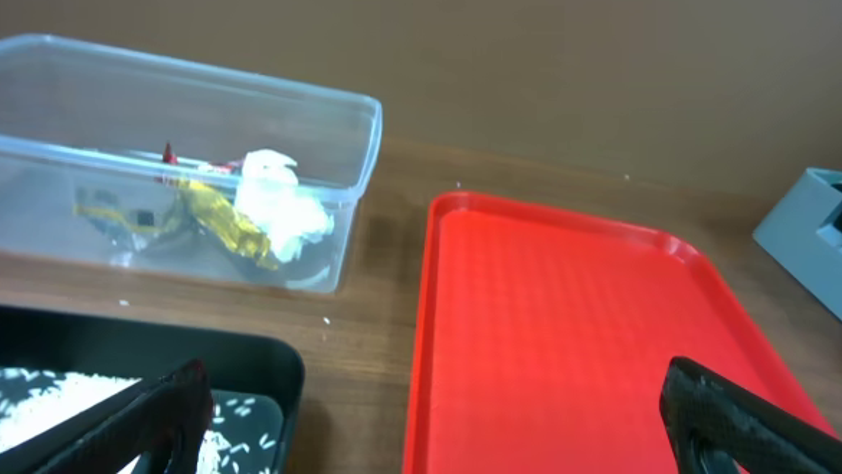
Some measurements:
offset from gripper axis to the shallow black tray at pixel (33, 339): 221 mm left, then 99 mm down
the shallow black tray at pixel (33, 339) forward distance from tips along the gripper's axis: 125 mm
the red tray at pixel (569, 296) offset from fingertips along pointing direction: 272 mm
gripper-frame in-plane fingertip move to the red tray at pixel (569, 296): 115 mm right, then 175 mm down
